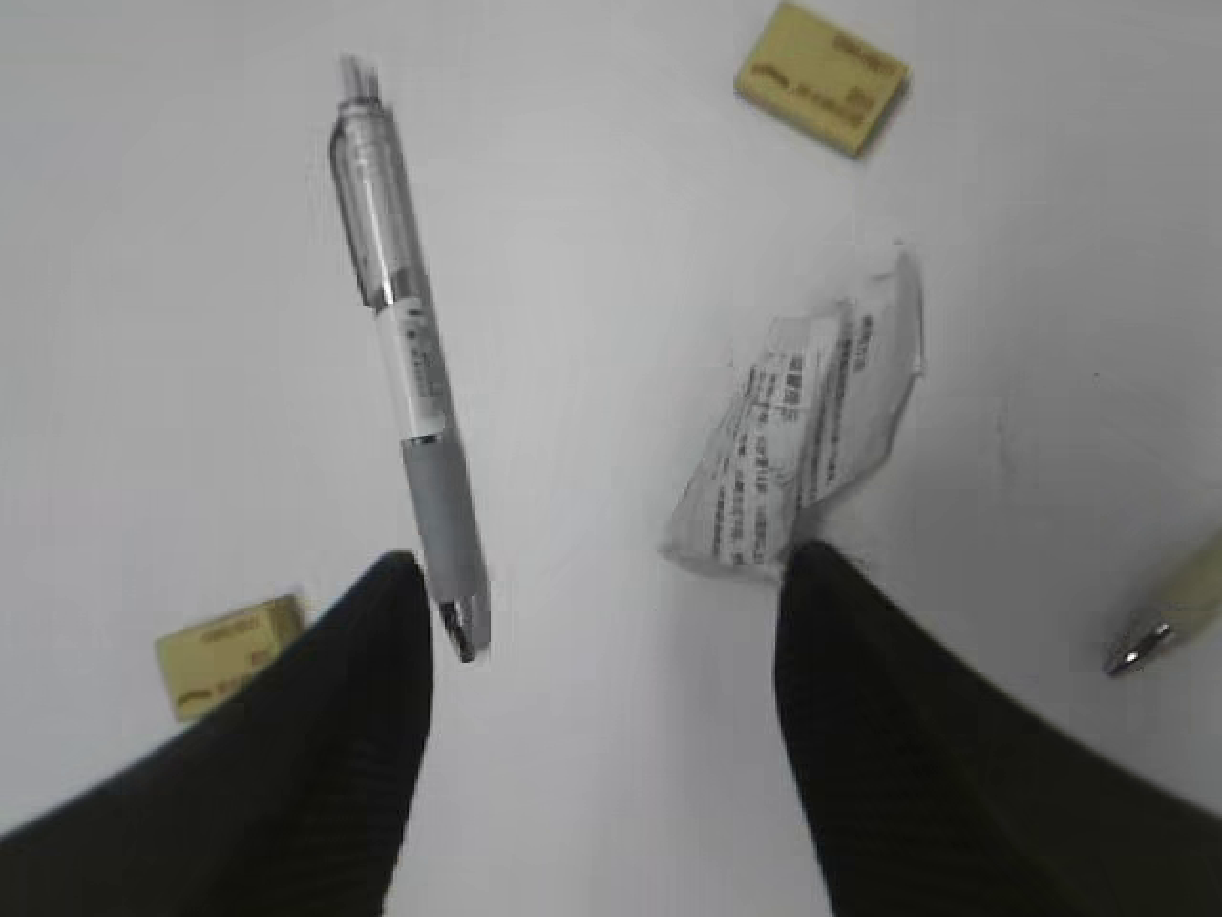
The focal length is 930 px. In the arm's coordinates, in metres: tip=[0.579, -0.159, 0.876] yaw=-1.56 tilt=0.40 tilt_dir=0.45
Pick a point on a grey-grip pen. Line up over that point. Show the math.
Grey-grip pen: at (403, 384)
Spot straight below the gripper: (670, 509)
Offset right in the image: about -0.064 m
Offset up in the image: about 0.029 m
Image right, in the arm's axes = (cos(yaw), sin(yaw)) = (cos(-1.56), sin(-1.56)) = (0.011, -1.000)
Image up, in the arm's axes = (-sin(yaw), cos(yaw)) = (1.000, 0.011)
Move = offset right * image right + offset up * image up = -0.064 * (0.011, -1.000) + 0.029 * (1.000, 0.011) = (0.028, 0.064) m
Target = tip + move = (0.579, -0.159) + (0.028, 0.064) = (0.607, -0.095) m
Length of the move = sqrt(0.028^2 + 0.064^2) = 0.070 m
Lined up before moving (within 0.02 m)? 0.070 >= 0.02, so no
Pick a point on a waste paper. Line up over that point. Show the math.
Waste paper: at (802, 438)
Spot straight below the gripper: (670, 509)
Offset right in the image: about 0.028 m
Offset up in the image: about 0.019 m
Image right, in the arm's axes = (cos(yaw), sin(yaw)) = (cos(-1.56), sin(-1.56)) = (0.011, -1.000)
Image up, in the arm's axes = (-sin(yaw), cos(yaw)) = (1.000, 0.011)
Move = offset right * image right + offset up * image up = 0.028 * (0.011, -1.000) + 0.019 * (1.000, 0.011) = (0.019, -0.028) m
Target = tip + move = (0.579, -0.159) + (0.019, -0.028) = (0.598, -0.187) m
Length of the move = sqrt(0.019^2 + (-0.028)^2) = 0.034 m
Lined up before moving (within 0.02 m)? 0.034 >= 0.02, so no
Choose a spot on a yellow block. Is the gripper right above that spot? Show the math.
Yellow block: at (821, 75)
Spot straight below the gripper: (670, 509)
Offset right in the image: about 0.033 m
Offset up in the image: about 0.096 m
Image right, in the arm's axes = (cos(yaw), sin(yaw)) = (cos(-1.56), sin(-1.56)) = (0.011, -1.000)
Image up, in the arm's axes = (-sin(yaw), cos(yaw)) = (1.000, 0.011)
Move = offset right * image right + offset up * image up = 0.033 * (0.011, -1.000) + 0.096 * (1.000, 0.011) = (0.096, -0.032) m
Target = tip + move = (0.579, -0.159) + (0.096, -0.032) = (0.675, -0.191) m
Length of the move = sqrt(0.096^2 + (-0.032)^2) = 0.101 m
Lined up (within 0.02 m)? 0.101 >= 0.02, so no
